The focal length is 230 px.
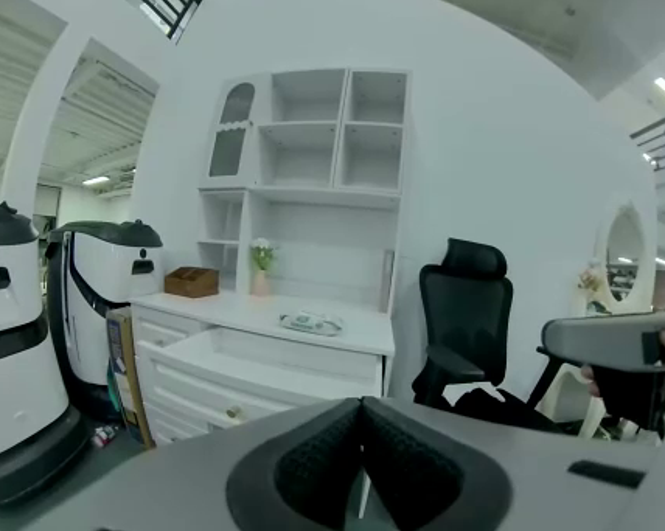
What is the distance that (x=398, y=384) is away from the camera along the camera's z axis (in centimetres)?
113.8

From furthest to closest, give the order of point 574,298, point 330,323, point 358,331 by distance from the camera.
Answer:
point 574,298, point 358,331, point 330,323

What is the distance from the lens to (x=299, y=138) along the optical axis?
114.9cm

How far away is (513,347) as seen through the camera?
3.318 feet

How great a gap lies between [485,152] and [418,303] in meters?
0.892

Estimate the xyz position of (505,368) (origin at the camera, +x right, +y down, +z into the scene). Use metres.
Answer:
(0.835, 0.492, 0.884)

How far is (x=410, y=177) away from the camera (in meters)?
1.134

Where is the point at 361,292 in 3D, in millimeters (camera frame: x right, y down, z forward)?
(147, 139, 1189)

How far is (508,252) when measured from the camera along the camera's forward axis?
1024mm

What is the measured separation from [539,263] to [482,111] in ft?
2.971

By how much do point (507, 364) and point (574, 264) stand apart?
27.74 inches

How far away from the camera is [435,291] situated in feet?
3.203

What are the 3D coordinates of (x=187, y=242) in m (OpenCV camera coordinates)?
(-0.917, -0.155, 1.391)

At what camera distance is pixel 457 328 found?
93.5 cm

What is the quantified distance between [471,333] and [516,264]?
469mm

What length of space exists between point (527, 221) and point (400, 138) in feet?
2.611

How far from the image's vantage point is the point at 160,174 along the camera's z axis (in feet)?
4.808

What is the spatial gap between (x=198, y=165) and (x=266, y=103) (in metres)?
0.625

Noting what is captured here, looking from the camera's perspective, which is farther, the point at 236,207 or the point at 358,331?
the point at 236,207

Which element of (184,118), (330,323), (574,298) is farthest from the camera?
(184,118)

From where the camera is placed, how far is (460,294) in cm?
97.6

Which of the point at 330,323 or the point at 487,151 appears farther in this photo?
the point at 487,151

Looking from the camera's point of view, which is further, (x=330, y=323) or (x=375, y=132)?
(x=375, y=132)
